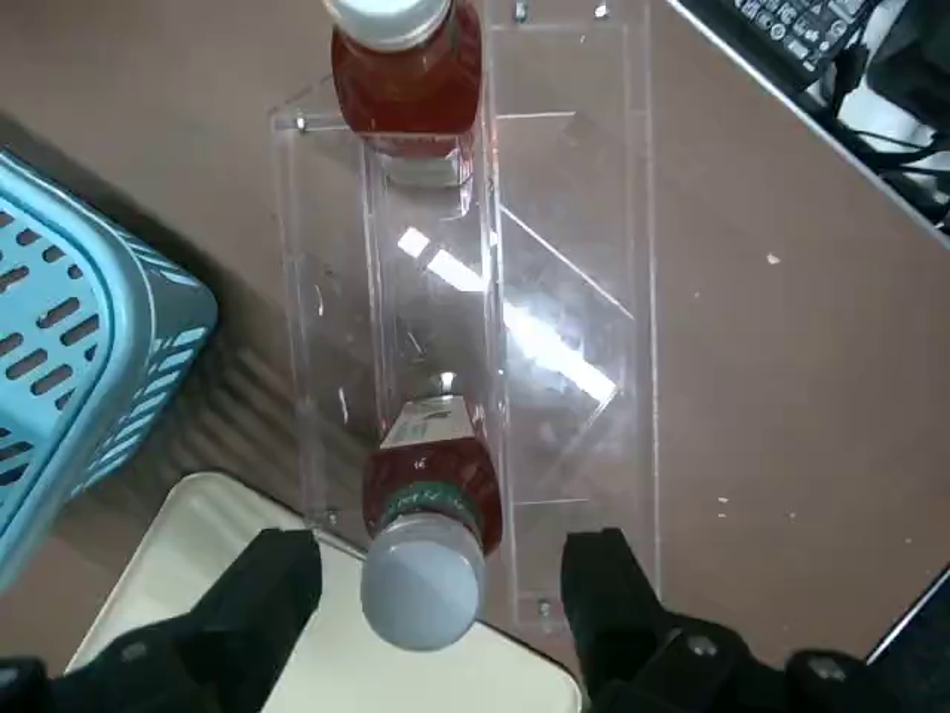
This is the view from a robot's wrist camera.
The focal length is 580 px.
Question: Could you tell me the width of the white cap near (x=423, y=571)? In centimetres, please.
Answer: 3.8

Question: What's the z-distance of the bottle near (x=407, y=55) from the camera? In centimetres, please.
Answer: 19.4

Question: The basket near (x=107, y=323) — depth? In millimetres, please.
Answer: 266

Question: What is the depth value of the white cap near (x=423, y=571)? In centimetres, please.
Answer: 17.8

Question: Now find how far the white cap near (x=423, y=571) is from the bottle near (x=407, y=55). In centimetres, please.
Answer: 17.0

